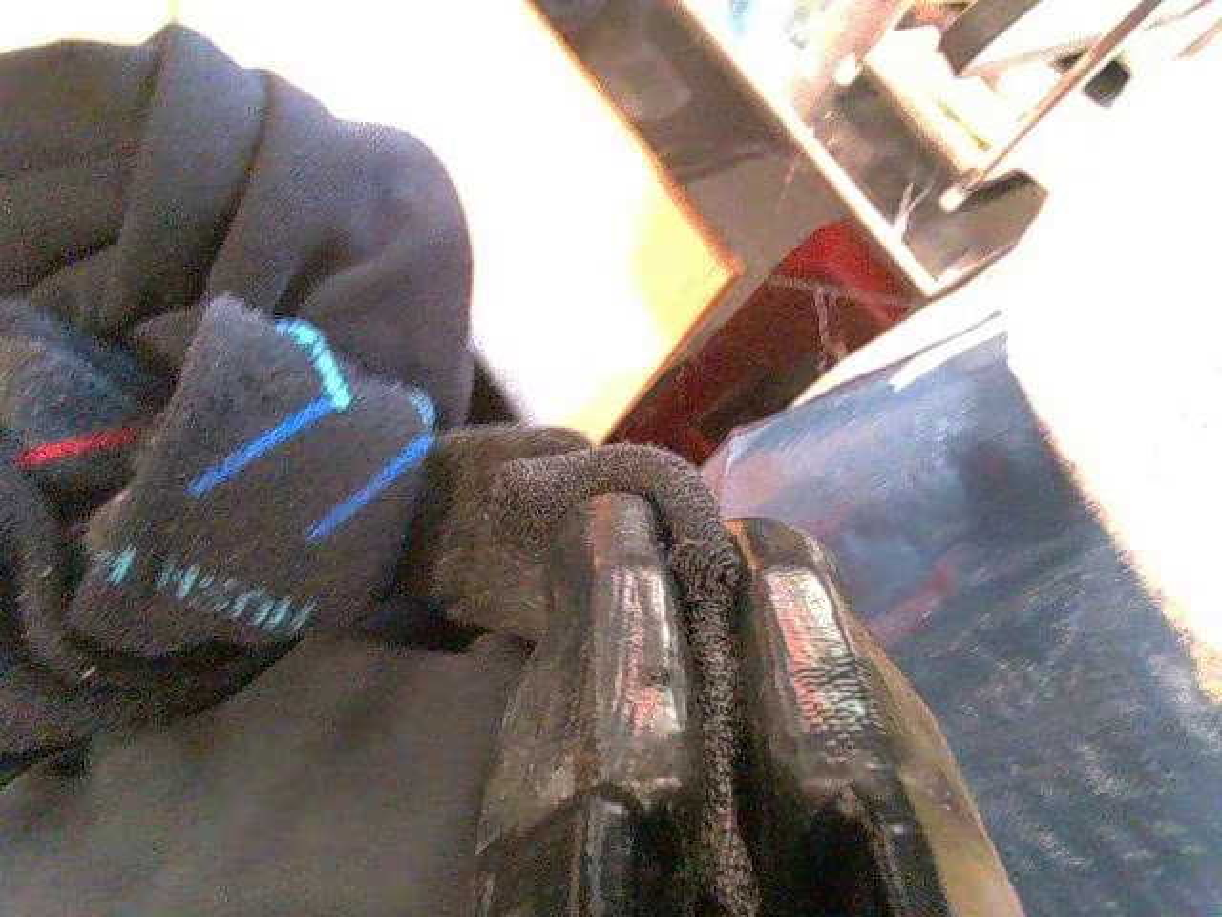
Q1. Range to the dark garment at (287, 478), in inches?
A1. 4.4 in

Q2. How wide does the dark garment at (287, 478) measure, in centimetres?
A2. 4.0 cm

